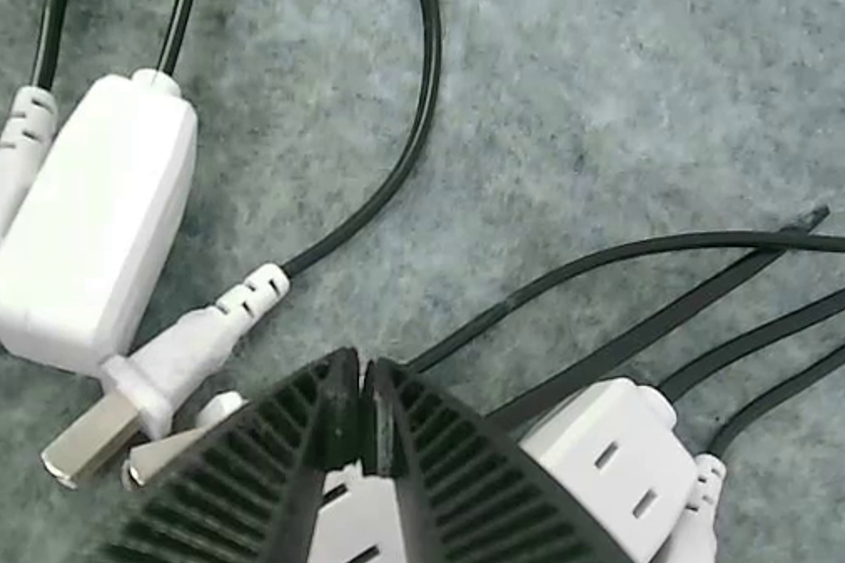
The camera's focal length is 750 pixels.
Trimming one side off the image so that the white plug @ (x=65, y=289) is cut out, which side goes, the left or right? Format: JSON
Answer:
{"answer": "left"}
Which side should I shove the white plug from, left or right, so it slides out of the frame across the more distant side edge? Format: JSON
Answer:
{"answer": "left"}
